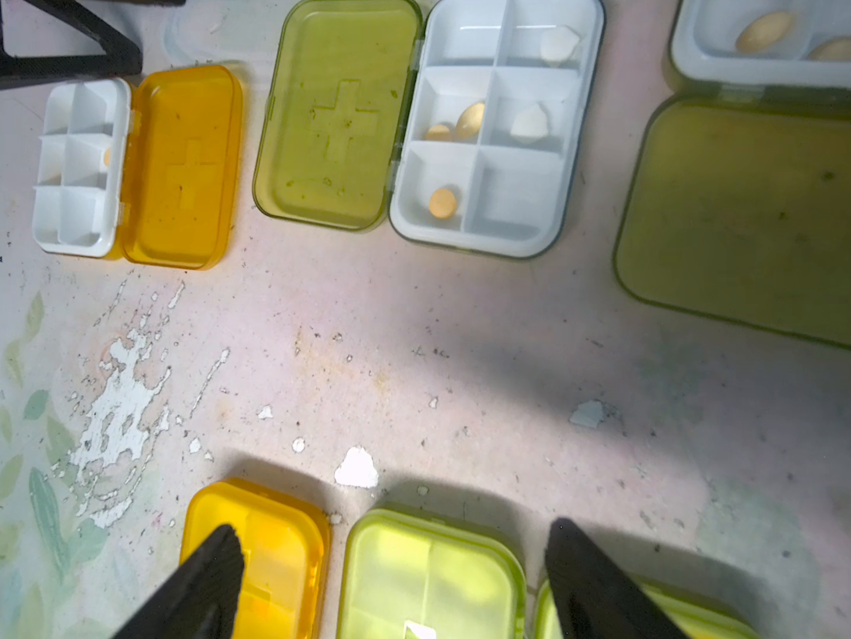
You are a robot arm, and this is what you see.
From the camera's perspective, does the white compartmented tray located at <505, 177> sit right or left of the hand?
right
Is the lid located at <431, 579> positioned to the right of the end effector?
yes
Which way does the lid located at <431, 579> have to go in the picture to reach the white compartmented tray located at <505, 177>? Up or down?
up
